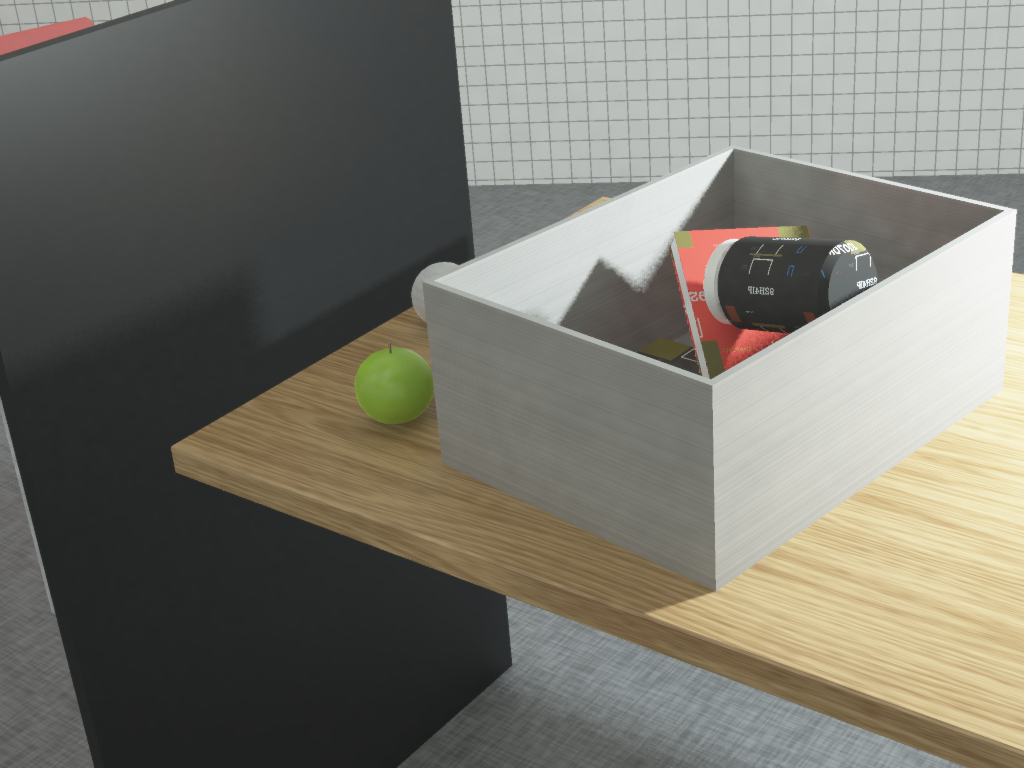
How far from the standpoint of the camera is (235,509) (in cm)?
181.2

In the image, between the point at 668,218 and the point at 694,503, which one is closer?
the point at 694,503

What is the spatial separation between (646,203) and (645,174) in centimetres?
282.3

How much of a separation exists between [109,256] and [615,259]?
0.527 meters

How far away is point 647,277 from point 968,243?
1.021 ft

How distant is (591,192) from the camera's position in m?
4.177

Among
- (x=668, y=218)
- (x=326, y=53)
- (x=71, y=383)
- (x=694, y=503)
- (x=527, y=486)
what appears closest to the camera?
(x=694, y=503)

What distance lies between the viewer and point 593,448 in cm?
118.5

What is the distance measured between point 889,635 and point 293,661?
1041mm

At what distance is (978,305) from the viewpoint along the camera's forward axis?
4.287 ft

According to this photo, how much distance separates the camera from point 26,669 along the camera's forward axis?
2464mm

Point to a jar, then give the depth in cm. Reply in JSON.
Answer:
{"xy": [784, 280], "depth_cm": 124.1}

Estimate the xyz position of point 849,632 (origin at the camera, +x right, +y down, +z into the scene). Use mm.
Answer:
(235, 173, 1089)

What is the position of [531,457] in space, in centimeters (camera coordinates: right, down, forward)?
(1.6, 5.9, 124.6)

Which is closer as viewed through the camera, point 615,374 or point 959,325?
point 615,374

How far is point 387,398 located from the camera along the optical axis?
1372 millimetres

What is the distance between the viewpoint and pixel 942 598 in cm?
111.6

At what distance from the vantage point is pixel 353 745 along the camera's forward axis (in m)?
2.100
